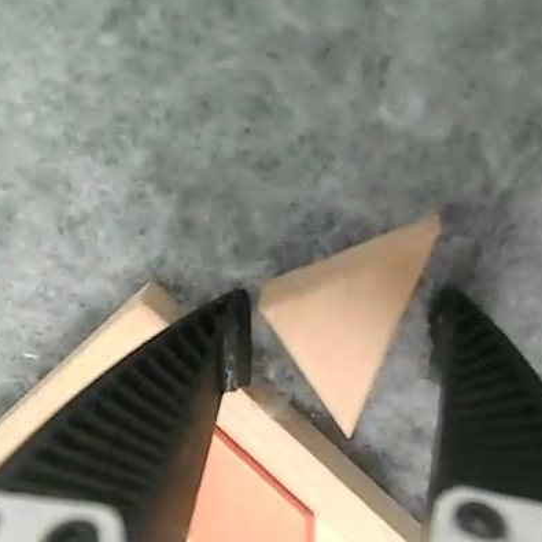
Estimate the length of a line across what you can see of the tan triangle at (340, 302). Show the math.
Physical size ≈ 2.4 cm
Endpoints: (278, 276), (397, 327)
Apparent size = √((397 - 278)² + (327 - 276)²) = 129 px
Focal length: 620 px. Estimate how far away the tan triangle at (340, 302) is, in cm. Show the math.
Distance = focal length × physical size / apparent size = 620 × 2.4 / 129 = 11.5 cm
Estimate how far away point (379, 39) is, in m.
0.101
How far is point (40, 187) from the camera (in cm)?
11.9
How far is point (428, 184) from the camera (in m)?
0.109
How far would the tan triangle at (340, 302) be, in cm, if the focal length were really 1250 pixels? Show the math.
Distance = focal length × physical size / apparent size = 1250 × 2.4 / 129 = 23.3 cm
